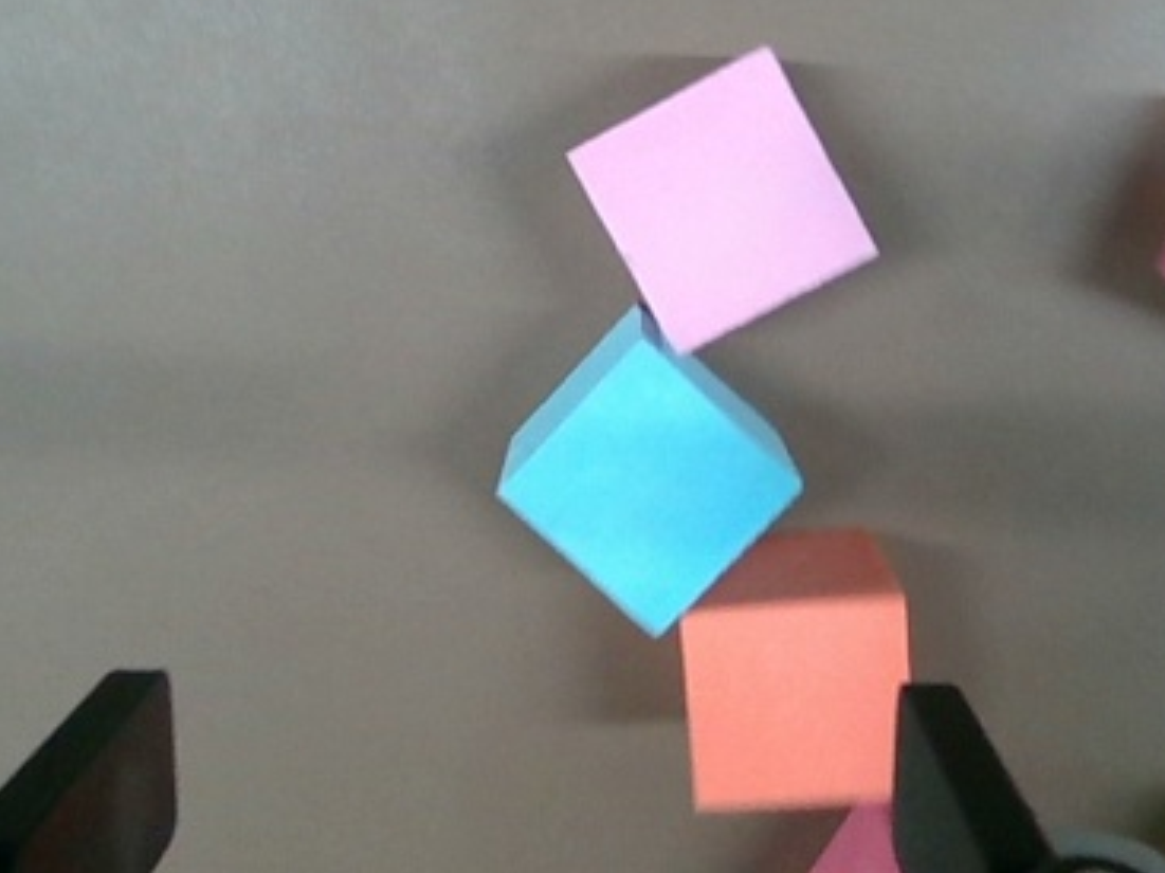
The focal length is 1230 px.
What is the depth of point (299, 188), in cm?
38.1
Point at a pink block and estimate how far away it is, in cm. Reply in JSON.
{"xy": [725, 211], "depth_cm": 32.0}
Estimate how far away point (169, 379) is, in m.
0.39
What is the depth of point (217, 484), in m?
0.39
